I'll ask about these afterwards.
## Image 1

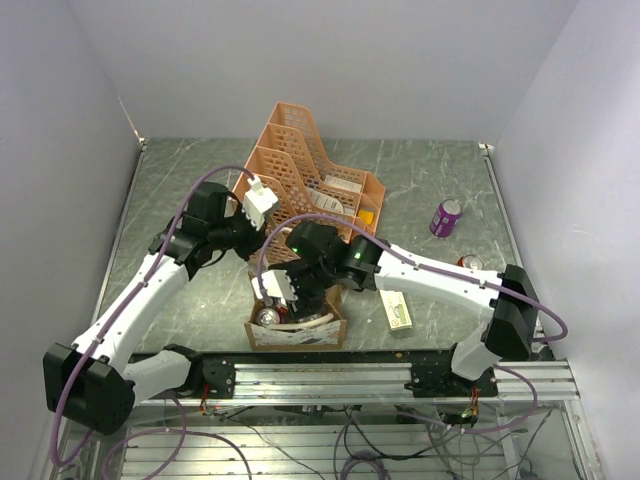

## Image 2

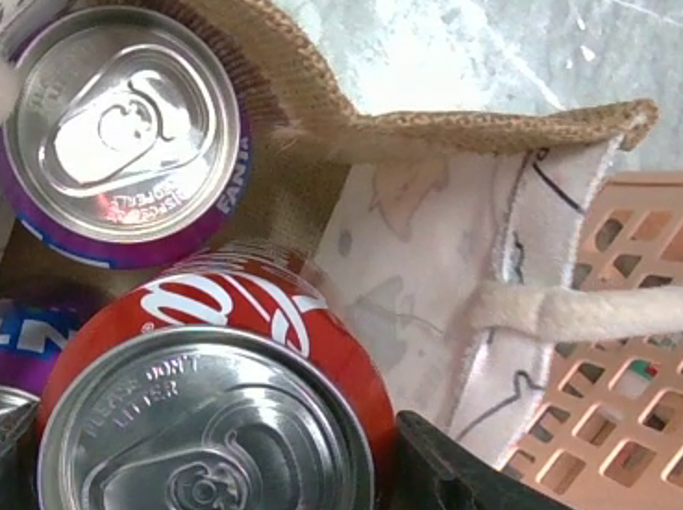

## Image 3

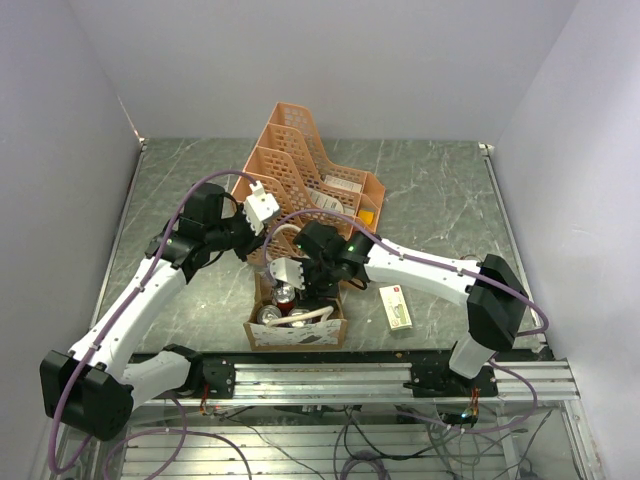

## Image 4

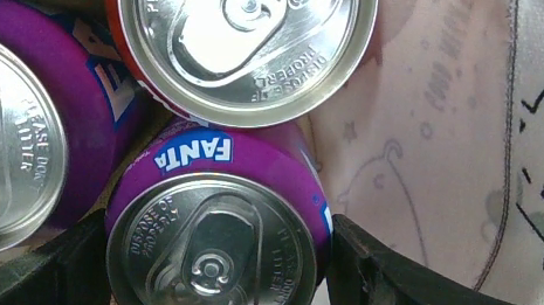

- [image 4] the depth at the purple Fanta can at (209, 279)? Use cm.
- 10.8 cm
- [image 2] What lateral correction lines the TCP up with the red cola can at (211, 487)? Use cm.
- 0.3 cm left
